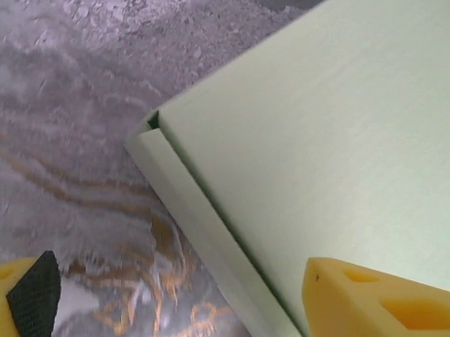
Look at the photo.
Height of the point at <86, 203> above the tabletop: 0.0 inches
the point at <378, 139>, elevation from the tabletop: 1.7 inches
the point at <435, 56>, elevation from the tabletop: 1.7 inches
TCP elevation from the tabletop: 1.8 inches
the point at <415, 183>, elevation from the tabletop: 1.7 inches
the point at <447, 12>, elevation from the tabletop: 1.7 inches
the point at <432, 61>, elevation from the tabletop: 1.7 inches
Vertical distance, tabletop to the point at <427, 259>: 1.7 inches
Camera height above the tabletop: 5.4 inches
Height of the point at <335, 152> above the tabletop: 1.6 inches
